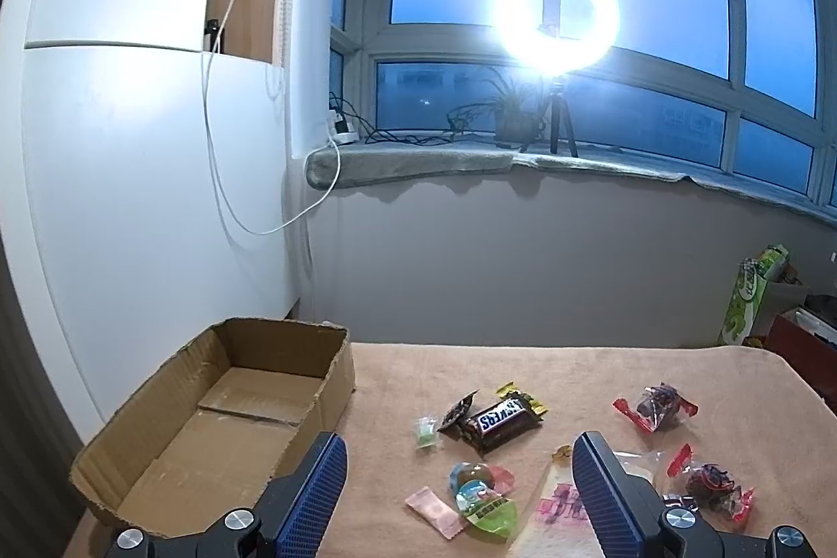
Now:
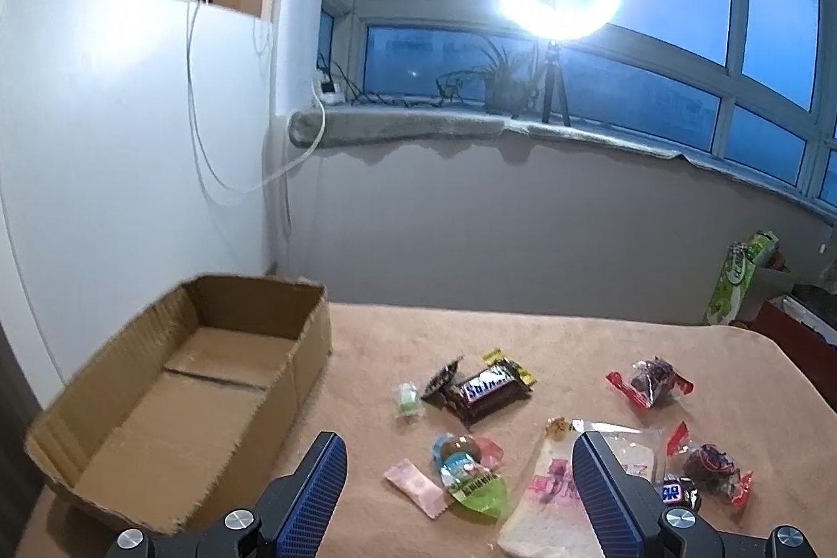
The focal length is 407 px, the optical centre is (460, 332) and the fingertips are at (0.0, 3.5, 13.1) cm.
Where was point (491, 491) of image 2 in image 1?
[503, 514]
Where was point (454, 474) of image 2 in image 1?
[469, 499]
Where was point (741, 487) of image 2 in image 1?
[742, 503]
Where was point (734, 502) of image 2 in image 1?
[735, 518]
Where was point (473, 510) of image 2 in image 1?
[486, 532]
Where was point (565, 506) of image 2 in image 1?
[568, 526]
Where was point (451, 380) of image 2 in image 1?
[466, 413]
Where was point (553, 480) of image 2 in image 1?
[558, 503]
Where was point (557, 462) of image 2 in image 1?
[561, 486]
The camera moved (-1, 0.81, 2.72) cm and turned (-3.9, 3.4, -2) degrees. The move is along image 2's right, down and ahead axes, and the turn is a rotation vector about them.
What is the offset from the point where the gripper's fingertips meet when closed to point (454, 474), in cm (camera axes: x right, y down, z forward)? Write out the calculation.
Same point in image 1: (469, 499)
Lens distortion: small
Corrected for the turn = (469, 499) rotated by (3.9, -3.4, 2) degrees = (440, 467)
Disparity in x = 440 - 454 = -14 px
Pixels from centre = 440 - 460 = -20 px
Depth = (focal length × move right - pixels from centre × move ahead) / disparity = (407 × (-1) - (-20) × 2.72) / (-14) = (-407 - (-54.4)) / (-14) = -352.6 / (-14) = 25.2 cm
Right of the camera ≈ -0.4 cm
Down from the camera ≈ 9.2 cm
Offset = (right, down, depth) - fingertips = (-0.4, 9.2, 25.2) - (0.0, 3.5, 13.1) = (-0.4, 5.7, 12.1) cm
If I closed now, would that point be between the fingertips? no
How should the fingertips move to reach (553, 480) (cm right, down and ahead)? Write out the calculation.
Same point in image 1: (558, 503)
Lens distortion: too large to triangulate
Estimated depth ≈ 23.2 cm
Right of the camera ≈ 5.7 cm
Down from the camera ≈ 9.0 cm
Offset = (right, down, depth) - fingertips = (5.7, 9.0, 23.2) - (0.0, 3.5, 13.1) = (5.7, 5.5, 10.1) cm
If I closed now, would that point be between the fingertips? no
